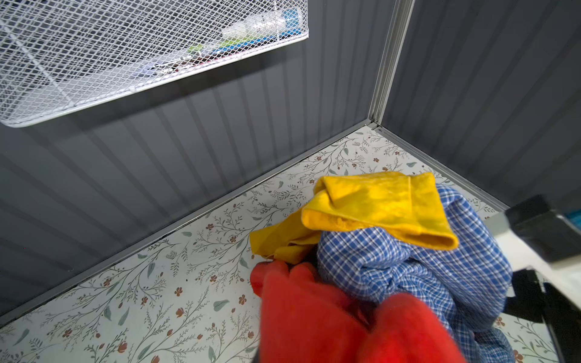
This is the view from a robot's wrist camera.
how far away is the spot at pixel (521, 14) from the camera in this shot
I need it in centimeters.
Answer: About 39.2 centimeters.
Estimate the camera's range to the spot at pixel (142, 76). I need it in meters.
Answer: I'd say 0.248 meters.
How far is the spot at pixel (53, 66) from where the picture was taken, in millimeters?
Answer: The spot at pixel (53, 66) sits about 201 millimeters away.
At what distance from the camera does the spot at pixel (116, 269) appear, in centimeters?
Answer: 47.4 centimeters.
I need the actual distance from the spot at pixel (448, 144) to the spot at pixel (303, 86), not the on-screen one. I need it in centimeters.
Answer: Around 46.9 centimeters, point to point.
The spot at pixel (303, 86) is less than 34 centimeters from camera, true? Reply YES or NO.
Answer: NO
